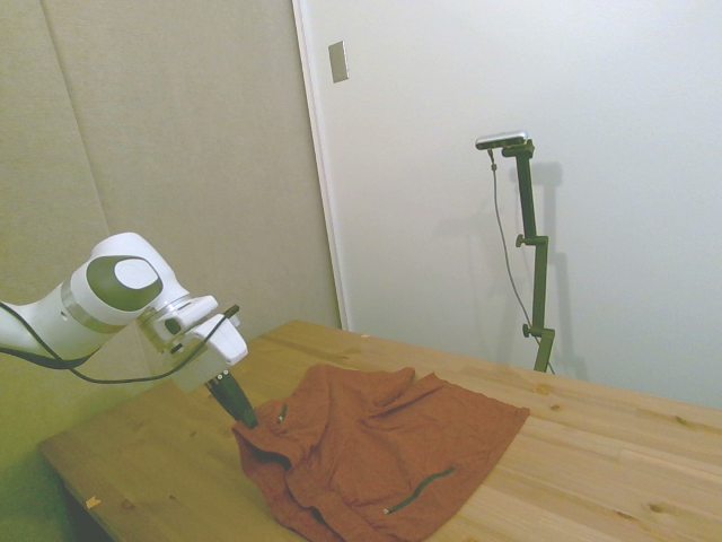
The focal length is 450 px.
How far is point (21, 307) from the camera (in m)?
0.582
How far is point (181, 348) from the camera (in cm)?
66.6
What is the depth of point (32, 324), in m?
0.574
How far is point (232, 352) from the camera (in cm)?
62.4
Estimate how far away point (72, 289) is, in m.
0.559
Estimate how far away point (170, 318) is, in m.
0.628
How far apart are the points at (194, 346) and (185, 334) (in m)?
0.033
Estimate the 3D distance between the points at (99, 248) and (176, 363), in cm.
21.1
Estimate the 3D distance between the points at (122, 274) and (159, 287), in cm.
6.1
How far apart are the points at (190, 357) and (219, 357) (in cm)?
8.2
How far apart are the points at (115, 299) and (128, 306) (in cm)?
1.8
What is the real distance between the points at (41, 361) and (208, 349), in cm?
20.8
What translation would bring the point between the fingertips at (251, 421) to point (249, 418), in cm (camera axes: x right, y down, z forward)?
0.0, -0.8, -0.8
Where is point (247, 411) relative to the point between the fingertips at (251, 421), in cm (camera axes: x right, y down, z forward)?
-0.3, -1.9, -0.8
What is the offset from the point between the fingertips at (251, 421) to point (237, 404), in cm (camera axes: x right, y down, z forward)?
-1.6, -3.2, -1.8
